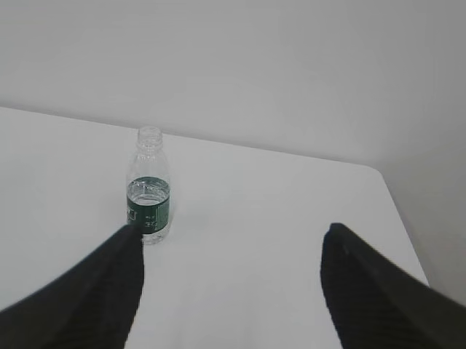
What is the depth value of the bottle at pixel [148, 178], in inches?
18 inches
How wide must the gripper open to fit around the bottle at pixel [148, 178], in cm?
5 centimetres
